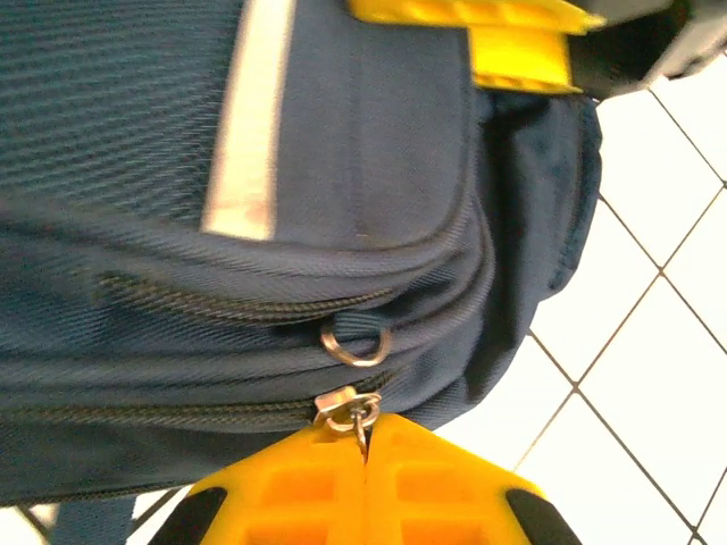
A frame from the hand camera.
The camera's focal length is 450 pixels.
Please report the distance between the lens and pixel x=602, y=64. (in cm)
It's about 15 centimeters away.
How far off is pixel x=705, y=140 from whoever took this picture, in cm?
31 centimeters, roughly.
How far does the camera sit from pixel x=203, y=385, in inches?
Depth: 4 inches.
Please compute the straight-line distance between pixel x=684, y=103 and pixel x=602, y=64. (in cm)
approx 23 centimeters
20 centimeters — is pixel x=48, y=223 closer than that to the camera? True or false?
True
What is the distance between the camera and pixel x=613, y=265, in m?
0.26 meters, roughly.
